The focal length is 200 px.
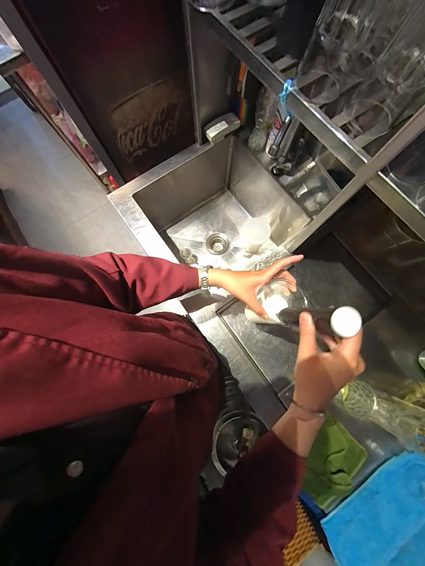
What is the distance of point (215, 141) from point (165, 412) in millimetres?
833

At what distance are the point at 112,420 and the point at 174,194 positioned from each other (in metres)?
0.83

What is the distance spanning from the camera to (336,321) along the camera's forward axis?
0.22 metres

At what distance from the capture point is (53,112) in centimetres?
160.8

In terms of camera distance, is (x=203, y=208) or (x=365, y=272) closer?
(x=365, y=272)

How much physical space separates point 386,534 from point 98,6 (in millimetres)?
1407

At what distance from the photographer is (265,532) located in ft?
0.75

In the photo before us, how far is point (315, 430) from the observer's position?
0.24 meters

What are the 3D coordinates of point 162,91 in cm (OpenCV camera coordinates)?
(-16.3, -62.5, 64.2)

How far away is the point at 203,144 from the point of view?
28.67 inches

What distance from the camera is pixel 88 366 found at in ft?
0.59

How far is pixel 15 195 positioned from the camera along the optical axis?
5.529 feet

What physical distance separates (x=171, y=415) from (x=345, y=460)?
0.58 metres

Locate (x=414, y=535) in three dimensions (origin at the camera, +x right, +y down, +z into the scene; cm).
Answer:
(49.6, 62.0, 48.4)

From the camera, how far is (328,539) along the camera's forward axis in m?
0.48

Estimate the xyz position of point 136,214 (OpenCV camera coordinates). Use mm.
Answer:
(-262, -235, 676)

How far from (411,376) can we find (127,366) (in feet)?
2.58

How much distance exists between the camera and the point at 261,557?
216 millimetres

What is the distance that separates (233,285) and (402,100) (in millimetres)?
392

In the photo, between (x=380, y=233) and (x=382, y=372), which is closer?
(x=380, y=233)

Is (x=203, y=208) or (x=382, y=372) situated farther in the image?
(x=203, y=208)

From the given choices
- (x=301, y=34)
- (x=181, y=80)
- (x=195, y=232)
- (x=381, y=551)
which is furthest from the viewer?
(x=195, y=232)

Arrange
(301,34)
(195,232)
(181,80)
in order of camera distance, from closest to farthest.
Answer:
(301,34) < (181,80) < (195,232)
